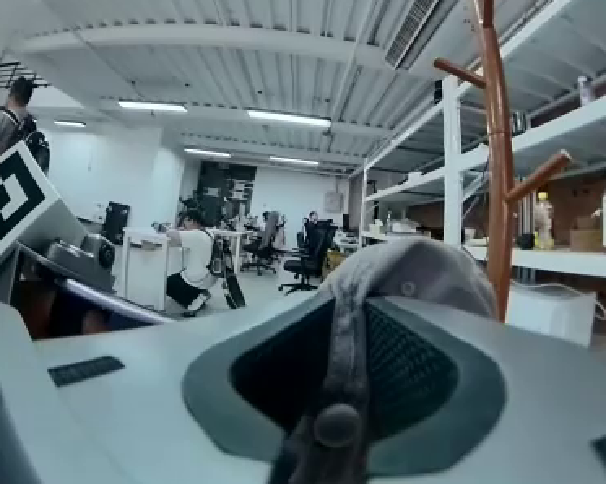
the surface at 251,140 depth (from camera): 434.8 centimetres.
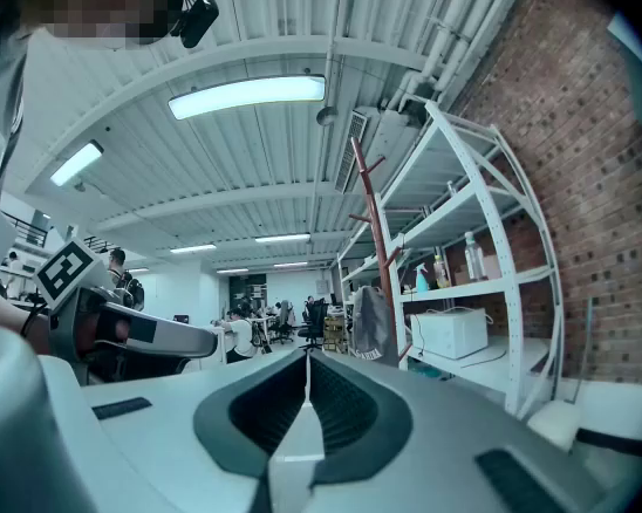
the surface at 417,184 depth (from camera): 128.0 centimetres.
